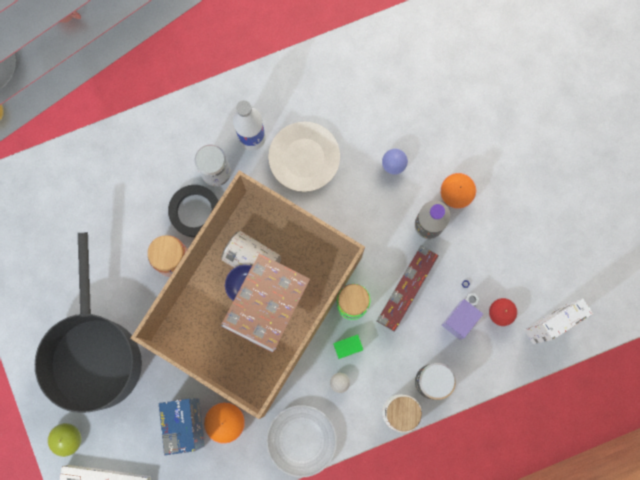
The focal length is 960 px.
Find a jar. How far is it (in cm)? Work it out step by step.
Position in the image: (353, 301)
Edge pixels: (353, 284), (353, 319)
Size in the image = 319 - 284 = 35 px
Actual size: about 7.3 cm
Distance = focal length * actual size / size in the image = 960 * 7.3 / 35 = 200.2 cm
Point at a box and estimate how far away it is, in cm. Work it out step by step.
Position in the image: (407, 288)
Edge pixels: (385, 326), (429, 250)
Size in the image = sqrt((429 - 385)^2 + (326 - 250)^2) = 88 px
Actual size: about 18.9 cm
Distance = focal length * actual size / size in the image = 960 * 18.9 / 88 = 206.2 cm
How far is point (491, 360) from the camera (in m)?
2.057
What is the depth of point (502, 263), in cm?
208.9
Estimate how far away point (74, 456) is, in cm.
203.0
